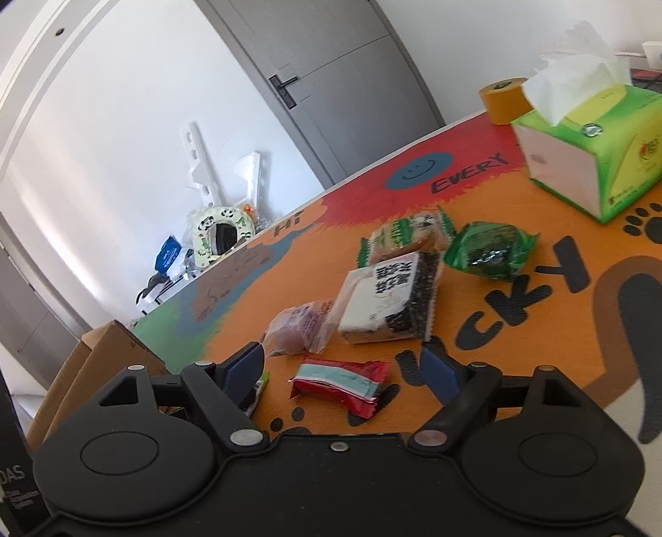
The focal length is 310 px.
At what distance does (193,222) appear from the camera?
160.7 centimetres

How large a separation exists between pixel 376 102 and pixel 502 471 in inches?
74.75

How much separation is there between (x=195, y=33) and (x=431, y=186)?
6.147 feet

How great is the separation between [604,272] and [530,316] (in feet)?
0.184

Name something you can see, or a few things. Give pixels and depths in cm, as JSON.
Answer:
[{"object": "green-striped biscuit pack", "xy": [408, 233], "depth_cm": 23.1}, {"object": "tissue box", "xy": [591, 159], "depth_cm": 12.8}, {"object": "red packet", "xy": [341, 384], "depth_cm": 16.3}, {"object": "black-and-white cake pack", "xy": [387, 302], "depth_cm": 17.8}, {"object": "small green pouch", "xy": [490, 249], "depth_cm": 15.9}]

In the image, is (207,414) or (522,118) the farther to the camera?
(522,118)

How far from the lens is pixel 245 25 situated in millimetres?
1344

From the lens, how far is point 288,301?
30.1 cm

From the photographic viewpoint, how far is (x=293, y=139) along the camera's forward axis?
1.725 meters

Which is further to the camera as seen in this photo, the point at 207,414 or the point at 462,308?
the point at 462,308

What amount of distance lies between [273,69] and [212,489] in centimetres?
189.5

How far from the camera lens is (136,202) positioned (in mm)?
1825

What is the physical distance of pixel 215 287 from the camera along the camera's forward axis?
455mm

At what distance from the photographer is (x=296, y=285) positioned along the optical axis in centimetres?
31.7

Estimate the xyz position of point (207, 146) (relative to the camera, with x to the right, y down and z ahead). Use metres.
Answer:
(-0.753, -0.737, 1.696)

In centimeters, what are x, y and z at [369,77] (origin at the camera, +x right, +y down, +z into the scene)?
(21.3, -109.9, 155.6)

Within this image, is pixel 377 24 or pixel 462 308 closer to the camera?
pixel 462 308

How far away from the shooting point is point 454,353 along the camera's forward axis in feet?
0.517
